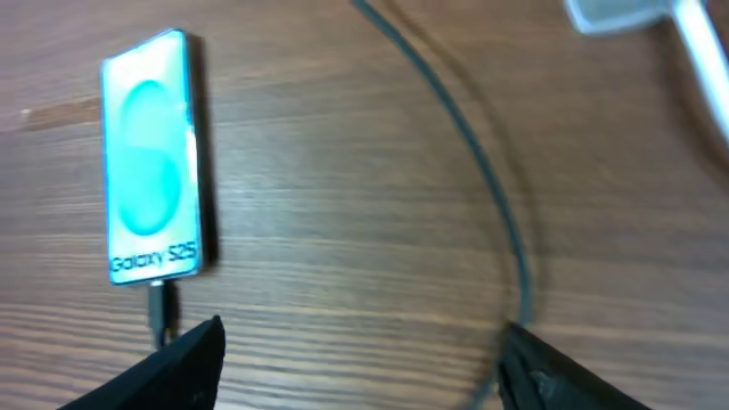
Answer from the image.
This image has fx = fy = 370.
- To line the hand up with the phone at (x=150, y=126), how far left or right, and how far up or down? Reply in plain English.
- 125 millimetres to the left and 22 millimetres up should do it.
- Is the phone at (x=150, y=126) beyond where the jaws end up after a 64 millimetres advance along their pointing direction? Reply YES or NO.
- YES
